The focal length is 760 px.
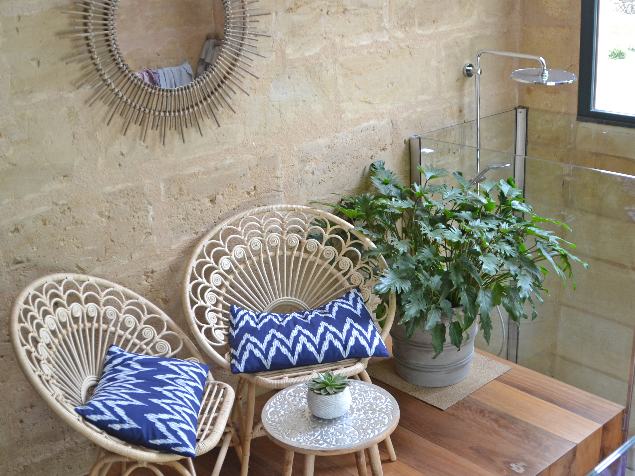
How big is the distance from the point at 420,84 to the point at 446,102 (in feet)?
0.65

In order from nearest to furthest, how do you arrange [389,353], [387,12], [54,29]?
[54,29] → [389,353] → [387,12]

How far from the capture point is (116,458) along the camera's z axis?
6.54ft

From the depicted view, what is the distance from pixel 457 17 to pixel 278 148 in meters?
1.09

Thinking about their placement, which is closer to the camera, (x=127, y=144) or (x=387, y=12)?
(x=127, y=144)

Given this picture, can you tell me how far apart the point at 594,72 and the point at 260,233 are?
5.62 ft

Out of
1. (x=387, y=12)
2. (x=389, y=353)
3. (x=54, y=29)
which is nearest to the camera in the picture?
(x=54, y=29)

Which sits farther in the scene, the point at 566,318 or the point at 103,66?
the point at 566,318

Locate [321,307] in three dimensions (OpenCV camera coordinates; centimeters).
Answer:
(1, 24, 262)

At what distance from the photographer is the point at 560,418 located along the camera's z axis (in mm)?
2771

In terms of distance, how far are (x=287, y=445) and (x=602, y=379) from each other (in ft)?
4.71

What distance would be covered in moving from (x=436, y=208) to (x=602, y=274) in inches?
26.5

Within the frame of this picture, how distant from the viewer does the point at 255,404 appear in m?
2.94

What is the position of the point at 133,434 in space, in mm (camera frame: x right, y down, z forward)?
(-475, 508, 1956)

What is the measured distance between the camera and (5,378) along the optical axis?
2.30 metres

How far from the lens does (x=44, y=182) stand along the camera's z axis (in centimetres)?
225

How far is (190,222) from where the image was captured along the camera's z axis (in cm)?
263

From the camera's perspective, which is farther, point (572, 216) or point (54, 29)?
point (572, 216)

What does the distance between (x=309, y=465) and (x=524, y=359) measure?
1346mm

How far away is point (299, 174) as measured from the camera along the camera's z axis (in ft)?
9.64

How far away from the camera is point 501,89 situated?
11.9 feet

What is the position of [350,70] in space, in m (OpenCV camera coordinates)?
(0.13, -0.66, 3.00)

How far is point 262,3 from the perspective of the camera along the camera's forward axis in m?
2.65
